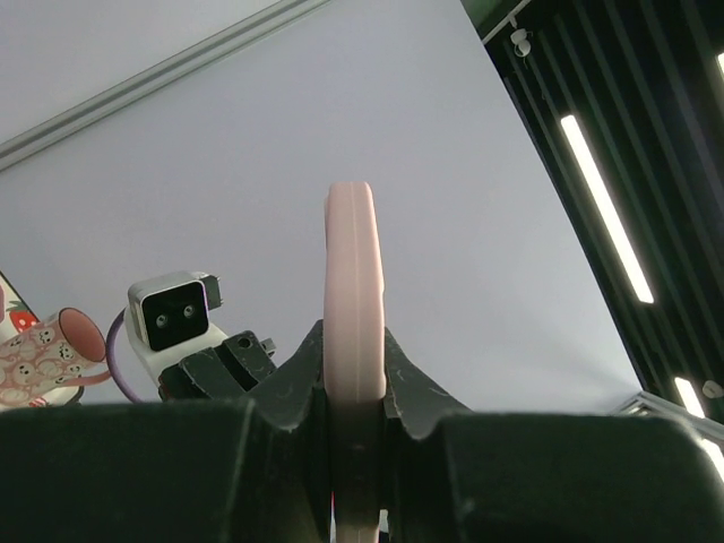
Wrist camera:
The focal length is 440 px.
Q: The phone case seen at (x=353, y=272) and the surface at (x=364, y=82): which is further from the camera?
A: the surface at (x=364, y=82)
Q: Order the surface at (x=295, y=164) and the surface at (x=284, y=375) by distance to the camera: which is closest?
A: the surface at (x=284, y=375)
Q: If I'm looking through this camera, how far away is the surface at (x=249, y=234)?
A: around 80.9cm
Q: What's the camera depth reading for the surface at (x=591, y=329)?
A: around 92.5cm
Q: Work out how far the surface at (x=598, y=387) is from the camera's viewpoint.
A: around 94.9cm
Q: Estimate how far from the lens the surface at (x=375, y=457) is.
A: around 9.1cm
Q: Can you measure the phone case seen at (x=353, y=272) to the surface at (x=375, y=457)?
A: around 3.9cm
